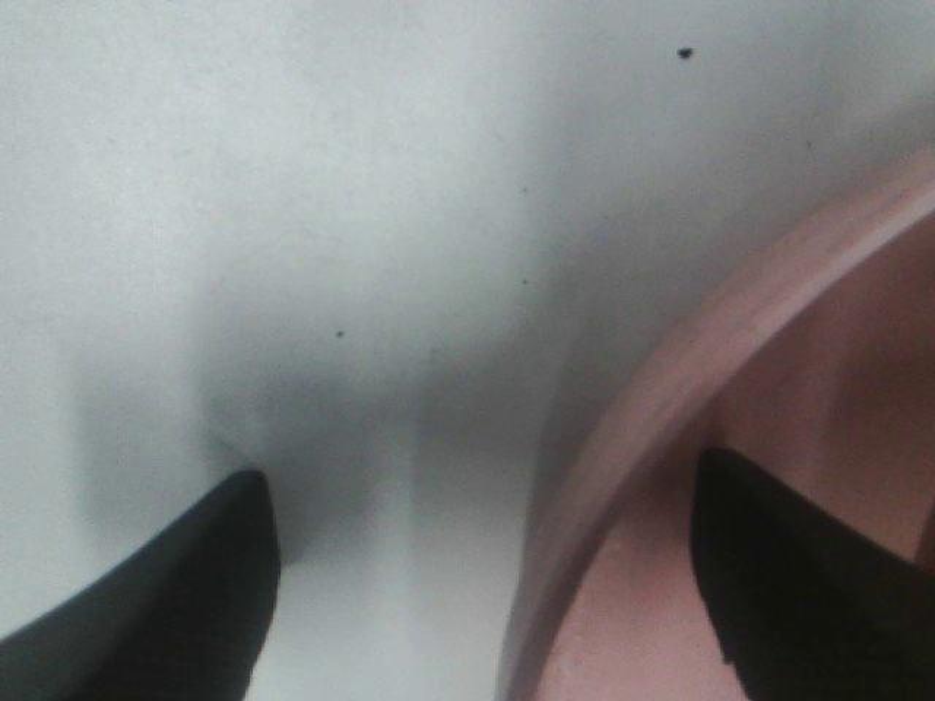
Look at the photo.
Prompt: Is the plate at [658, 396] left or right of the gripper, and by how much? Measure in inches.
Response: 1.1 right

